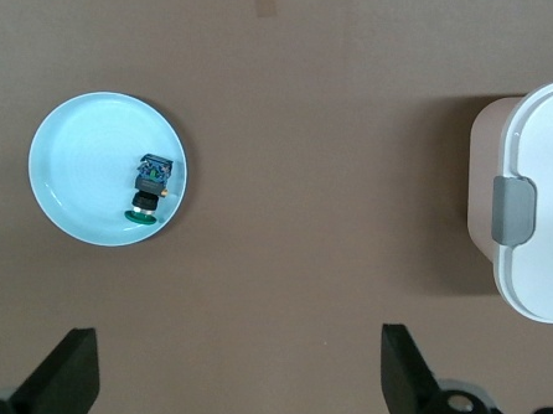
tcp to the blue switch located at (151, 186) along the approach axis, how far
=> Still 39.0 centimetres.
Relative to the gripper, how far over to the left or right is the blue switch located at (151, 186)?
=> Best guess: 13.0 centimetres to the left.
